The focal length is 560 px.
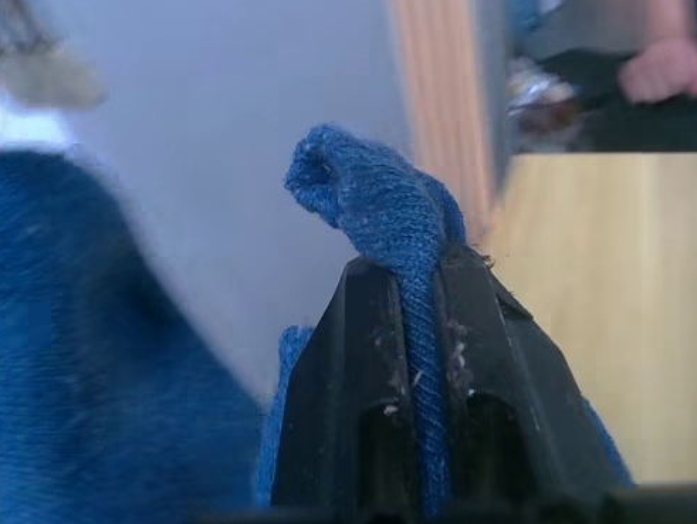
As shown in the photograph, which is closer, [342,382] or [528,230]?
[342,382]

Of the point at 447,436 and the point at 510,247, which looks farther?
the point at 510,247

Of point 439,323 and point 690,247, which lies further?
point 690,247

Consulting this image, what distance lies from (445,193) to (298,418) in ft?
0.16

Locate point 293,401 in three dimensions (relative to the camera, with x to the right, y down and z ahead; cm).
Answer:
(-0.6, 1.7, 6.8)

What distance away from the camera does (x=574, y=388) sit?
0.07 metres

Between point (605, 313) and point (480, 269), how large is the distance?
248mm

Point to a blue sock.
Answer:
[43,364]

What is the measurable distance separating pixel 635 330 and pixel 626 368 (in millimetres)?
26

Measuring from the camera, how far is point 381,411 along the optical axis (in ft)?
0.20

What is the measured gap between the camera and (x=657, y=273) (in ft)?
1.01

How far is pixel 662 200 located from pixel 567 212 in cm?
6.0

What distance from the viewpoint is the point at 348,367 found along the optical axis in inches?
2.68

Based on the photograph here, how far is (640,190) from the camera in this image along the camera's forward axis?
1.202ft

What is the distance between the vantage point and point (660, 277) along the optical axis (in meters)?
0.31

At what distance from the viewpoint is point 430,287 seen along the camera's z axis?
0.254 feet

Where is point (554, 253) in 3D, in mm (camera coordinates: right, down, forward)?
(127, -5, 339)

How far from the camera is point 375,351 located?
68mm
